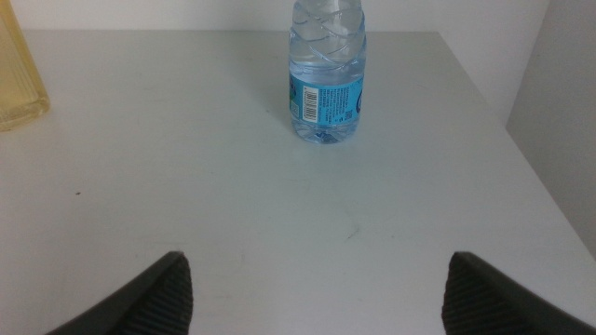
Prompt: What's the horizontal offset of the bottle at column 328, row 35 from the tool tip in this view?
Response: right by 0.016 m

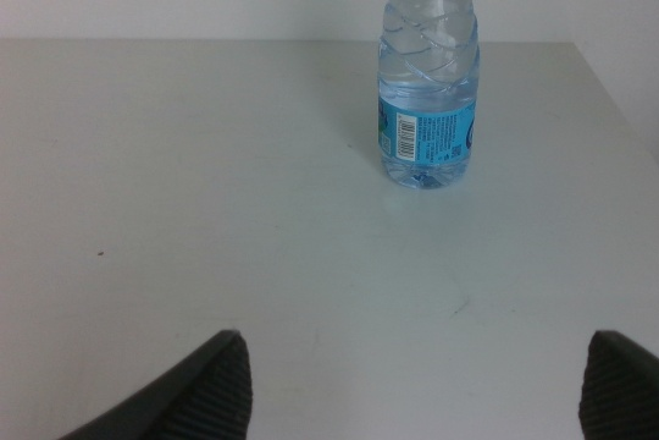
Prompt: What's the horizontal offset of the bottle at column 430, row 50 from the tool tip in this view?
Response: right by 0.016 m

